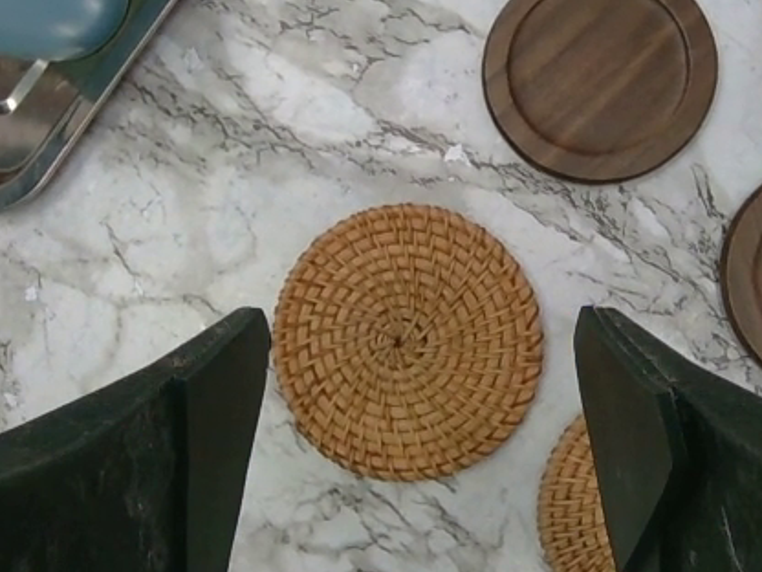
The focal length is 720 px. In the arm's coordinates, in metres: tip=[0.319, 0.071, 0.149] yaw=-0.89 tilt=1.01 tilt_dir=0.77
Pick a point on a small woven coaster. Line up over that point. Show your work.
Small woven coaster: pixel (574, 539)
Spot straight below the gripper: (479, 319)
Gap right in the image ~ 0.034 m
Gap up in the image ~ -0.083 m
Image right, in the arm's axes = (cos(yaw), sin(yaw)) = (cos(-0.89), sin(-0.89)) = (0.629, -0.777)
Image up, in the arm's axes = (-sin(yaw), cos(yaw)) = (0.777, 0.629)
Move = gap right * image right + gap up * image up = 0.034 * (0.629, -0.777) + (-0.083) * (0.777, 0.629) = (-0.043, -0.079) m
Goal = tip + move = (0.319, 0.071) + (-0.043, -0.079) = (0.276, -0.008) m
Distance to move = sqrt((-0.043)**2 + (-0.079)**2) = 0.090 m
Lined up before the move (within 0.02 m)? 0.090 >= 0.02, so no
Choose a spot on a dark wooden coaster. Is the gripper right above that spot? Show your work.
Dark wooden coaster: pixel (599, 57)
Spot straight below the gripper: (479, 319)
Gap right in the image ~ 0.049 m
Gap up in the image ~ 0.100 m
Image right, in the arm's axes = (cos(yaw), sin(yaw)) = (cos(-0.89), sin(-0.89)) = (0.629, -0.777)
Image up, in the arm's axes = (-sin(yaw), cos(yaw)) = (0.777, 0.629)
Move = gap right * image right + gap up * image up = 0.049 * (0.629, -0.777) + 0.100 * (0.777, 0.629) = (0.109, 0.025) m
Goal = tip + move = (0.319, 0.071) + (0.109, 0.025) = (0.428, 0.096) m
Distance to move = sqrt(0.109**2 + 0.025**2) = 0.112 m
Lined up (within 0.02 m)? 0.112 >= 0.02, so no
